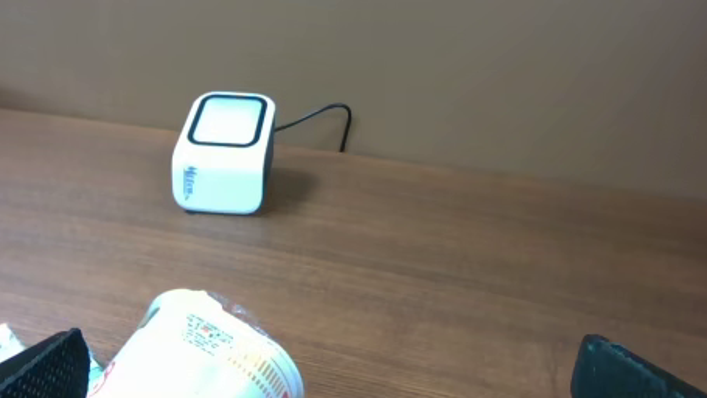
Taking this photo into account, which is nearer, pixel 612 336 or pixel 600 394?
pixel 600 394

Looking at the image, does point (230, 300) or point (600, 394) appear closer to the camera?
point (600, 394)

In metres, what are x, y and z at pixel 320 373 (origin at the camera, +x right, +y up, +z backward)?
(-0.022, -0.113, -0.331)

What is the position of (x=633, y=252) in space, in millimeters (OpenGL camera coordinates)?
(263, -50, -488)

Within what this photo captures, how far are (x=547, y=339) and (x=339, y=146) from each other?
1.178 feet

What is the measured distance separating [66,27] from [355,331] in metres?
0.572

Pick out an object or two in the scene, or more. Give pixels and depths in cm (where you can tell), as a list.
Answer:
- cup noodle (204, 377): 22.2 cm
- black cable (347, 128)

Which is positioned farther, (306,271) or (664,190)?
(664,190)

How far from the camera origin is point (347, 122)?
2.071 feet

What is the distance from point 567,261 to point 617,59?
0.772 feet

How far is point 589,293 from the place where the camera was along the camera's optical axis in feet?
1.403

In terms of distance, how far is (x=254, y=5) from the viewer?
0.583 m

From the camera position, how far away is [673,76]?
540mm

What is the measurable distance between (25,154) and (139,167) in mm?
146

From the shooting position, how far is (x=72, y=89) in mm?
684

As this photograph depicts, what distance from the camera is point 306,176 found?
584 mm

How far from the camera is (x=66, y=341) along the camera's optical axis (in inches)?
3.41

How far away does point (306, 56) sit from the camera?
23.66 inches
